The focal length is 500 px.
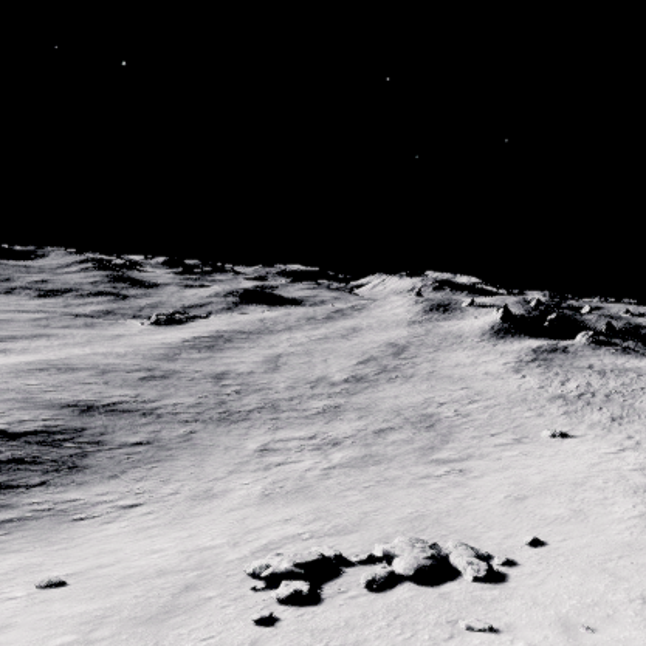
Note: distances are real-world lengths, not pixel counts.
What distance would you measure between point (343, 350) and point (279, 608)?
64.7 meters

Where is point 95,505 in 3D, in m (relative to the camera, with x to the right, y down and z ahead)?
(-10.61, 8.63, 22.26)

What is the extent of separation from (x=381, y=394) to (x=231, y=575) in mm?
37628

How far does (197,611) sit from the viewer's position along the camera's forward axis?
1162 centimetres

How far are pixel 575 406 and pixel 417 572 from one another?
35019mm

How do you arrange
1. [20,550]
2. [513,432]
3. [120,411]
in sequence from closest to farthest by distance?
[20,550]
[513,432]
[120,411]

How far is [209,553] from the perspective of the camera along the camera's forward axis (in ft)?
52.5

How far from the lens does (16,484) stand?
2373cm

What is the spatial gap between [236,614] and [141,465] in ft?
63.2

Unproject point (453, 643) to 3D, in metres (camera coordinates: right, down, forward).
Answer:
(2.51, 6.23, 9.01)

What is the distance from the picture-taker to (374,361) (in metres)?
66.4

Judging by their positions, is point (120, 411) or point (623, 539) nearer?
point (623, 539)

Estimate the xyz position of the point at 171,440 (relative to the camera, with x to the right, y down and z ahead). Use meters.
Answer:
(-10.45, 8.31, 33.35)

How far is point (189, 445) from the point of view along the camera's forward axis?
32711 millimetres

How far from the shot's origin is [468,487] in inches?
882

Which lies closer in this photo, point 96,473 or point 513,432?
point 96,473

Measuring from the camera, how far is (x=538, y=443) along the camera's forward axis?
3239cm

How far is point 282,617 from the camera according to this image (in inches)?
428

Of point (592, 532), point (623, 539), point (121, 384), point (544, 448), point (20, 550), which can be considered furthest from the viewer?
point (121, 384)

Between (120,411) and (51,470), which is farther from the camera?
(120,411)

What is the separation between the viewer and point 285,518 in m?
19.5

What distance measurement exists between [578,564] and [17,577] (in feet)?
54.9

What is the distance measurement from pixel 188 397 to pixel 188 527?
27935mm
